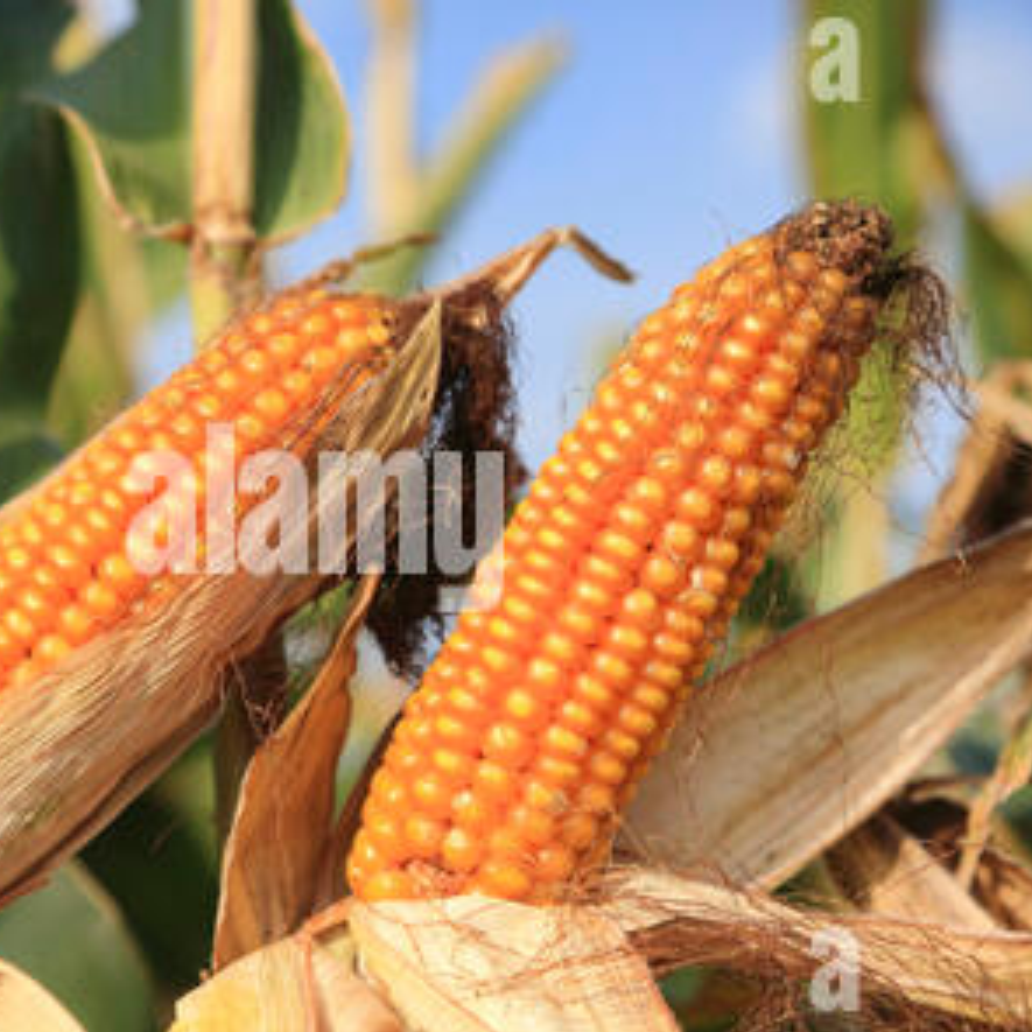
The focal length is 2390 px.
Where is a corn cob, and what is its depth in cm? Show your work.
Position in the image: (620, 575)
Opposite edges: (411, 897), (851, 211)
Apparent size = √((851 − 411)² + (897 − 211)²) = 815 px
Physical size ≈ 16.9 cm
Depth = focal length × physical size / apparent size = 2390 × 16.9 / 815 = 49.6 cm
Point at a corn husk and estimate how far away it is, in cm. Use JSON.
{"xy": [85, 718], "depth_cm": 49.7}
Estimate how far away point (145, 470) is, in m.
0.51
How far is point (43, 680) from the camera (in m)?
0.49
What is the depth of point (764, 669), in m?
0.56
